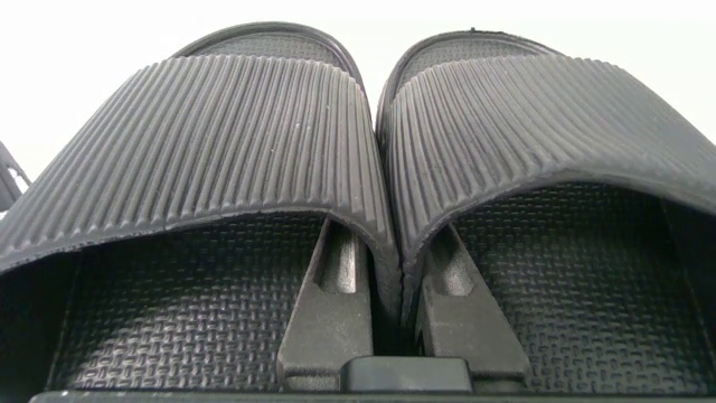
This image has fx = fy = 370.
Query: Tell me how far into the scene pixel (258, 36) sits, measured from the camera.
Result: about 0.162 metres
